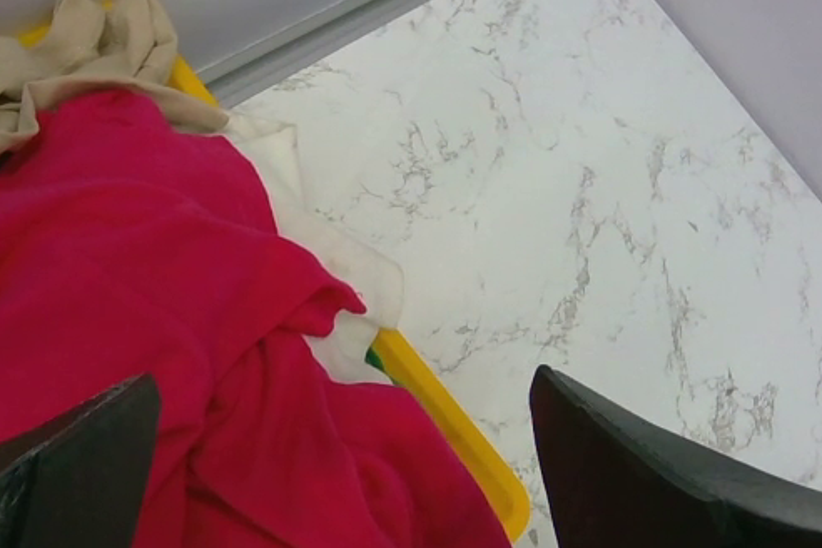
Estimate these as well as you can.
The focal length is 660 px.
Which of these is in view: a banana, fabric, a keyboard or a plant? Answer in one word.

Fabric

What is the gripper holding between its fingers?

The gripper doesn't appear to be holding anything, as its dark fingers are wide open.

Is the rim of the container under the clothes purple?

No, the visible rim is yellow.

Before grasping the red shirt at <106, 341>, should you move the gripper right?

No.

